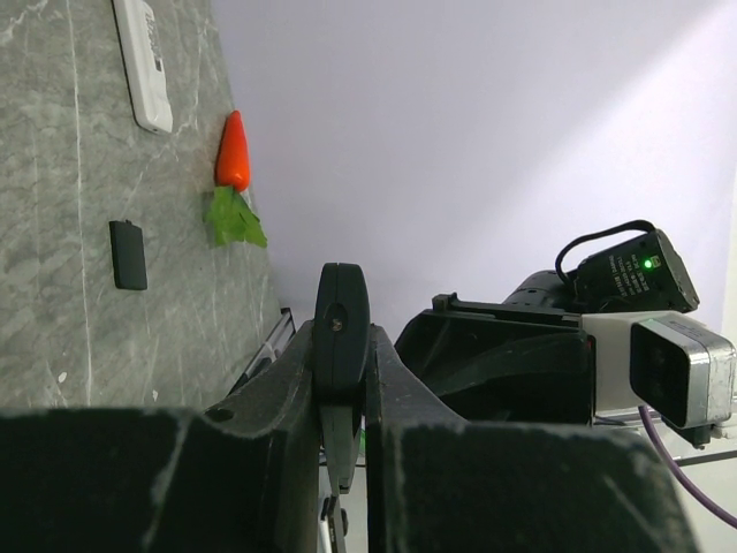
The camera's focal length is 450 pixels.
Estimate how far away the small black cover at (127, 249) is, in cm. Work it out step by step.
Real span ≈ 5.9 cm
Opposite edges: (125, 221), (131, 290)
Apparent span = √((131 - 125)² + (290 - 221)²) = 69 px
Distance from the camera = focal length × real span / apparent span = 450 × 5.9 / 69 = 38.5 cm
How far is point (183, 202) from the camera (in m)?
0.507
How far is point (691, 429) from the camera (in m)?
0.207
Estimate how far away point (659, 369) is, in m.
0.214
